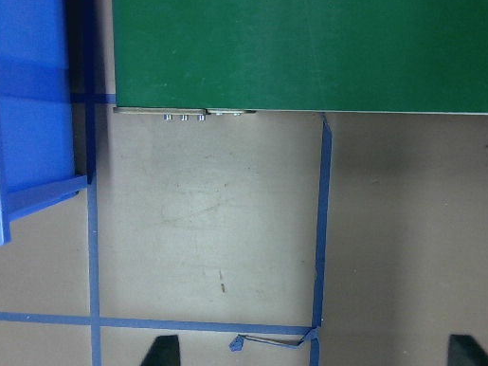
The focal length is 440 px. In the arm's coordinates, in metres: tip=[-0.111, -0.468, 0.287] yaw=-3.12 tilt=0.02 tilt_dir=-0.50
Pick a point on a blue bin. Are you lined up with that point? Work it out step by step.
Blue bin: at (26, 129)
Going straight down, the gripper lands at: (302, 211)
Offset right in the picture: about -0.227 m
Offset up in the picture: about 0.087 m
Picture right, in the arm's axes = (cos(yaw), sin(yaw)) = (cos(-3.12), sin(-3.12)) = (-1.000, -0.022)
Picture up, in the arm's axes = (-sin(yaw), cos(yaw)) = (0.022, -1.000)
Move = offset right * picture right + offset up * picture up = -0.227 * (-1.000, -0.022) + 0.087 * (0.022, -1.000) = (0.229, -0.082) m
Goal = tip + move = (-0.111, -0.468) + (0.229, -0.082) = (0.118, -0.550) m
Distance to move = sqrt(0.229^2 + (-0.082)^2) = 0.243 m
Lined up (within 0.02 m)? 0.243 >= 0.02, so no
